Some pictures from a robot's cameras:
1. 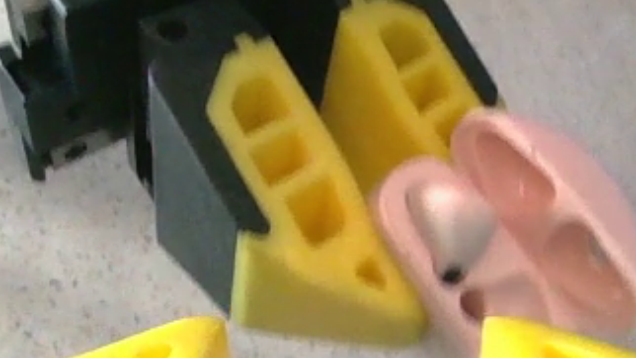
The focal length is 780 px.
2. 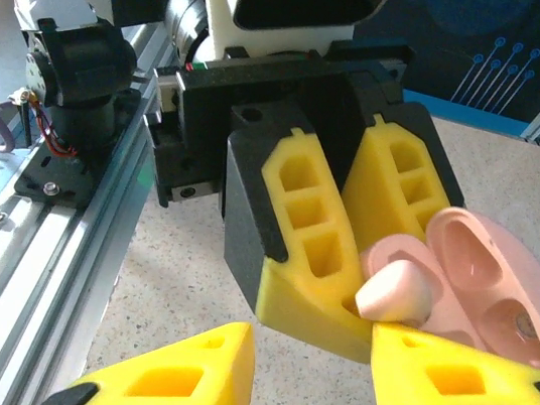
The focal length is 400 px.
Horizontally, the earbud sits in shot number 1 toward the right.
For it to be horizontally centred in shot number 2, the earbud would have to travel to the left.
